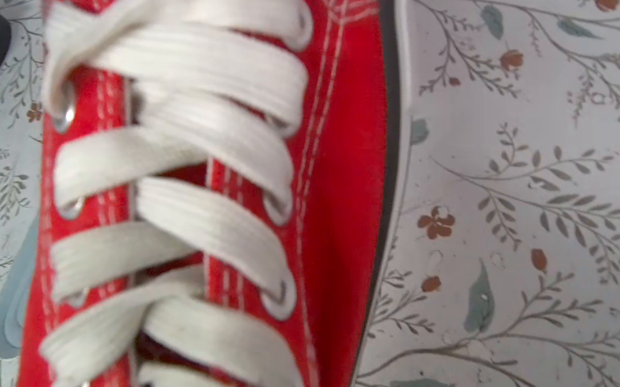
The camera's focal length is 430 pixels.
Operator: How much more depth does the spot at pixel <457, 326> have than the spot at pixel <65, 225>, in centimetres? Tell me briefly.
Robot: Something like 12.7 centimetres.
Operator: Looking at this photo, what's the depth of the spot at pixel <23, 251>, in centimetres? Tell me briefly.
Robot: About 29.3 centimetres.
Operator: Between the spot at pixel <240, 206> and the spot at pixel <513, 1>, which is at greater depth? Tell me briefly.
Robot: Probably the spot at pixel <513, 1>.
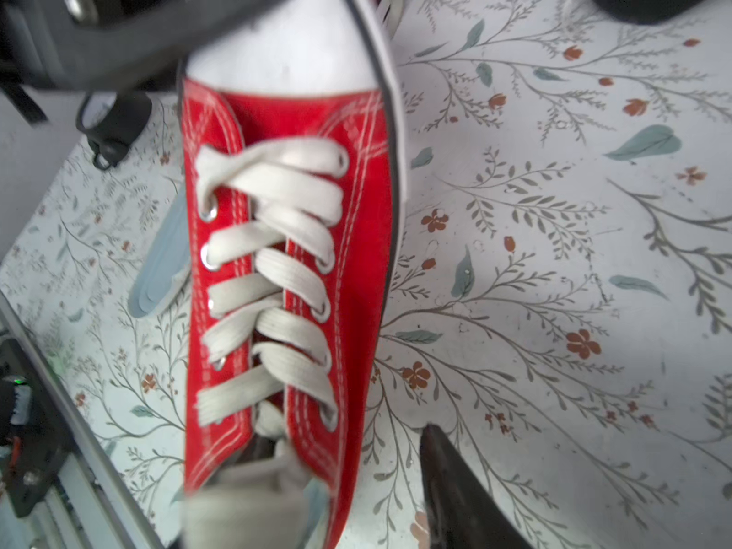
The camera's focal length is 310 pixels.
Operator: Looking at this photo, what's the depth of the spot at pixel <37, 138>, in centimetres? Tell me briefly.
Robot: About 45.5 centimetres.
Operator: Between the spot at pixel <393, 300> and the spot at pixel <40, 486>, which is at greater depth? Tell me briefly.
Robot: Probably the spot at pixel <40, 486>.
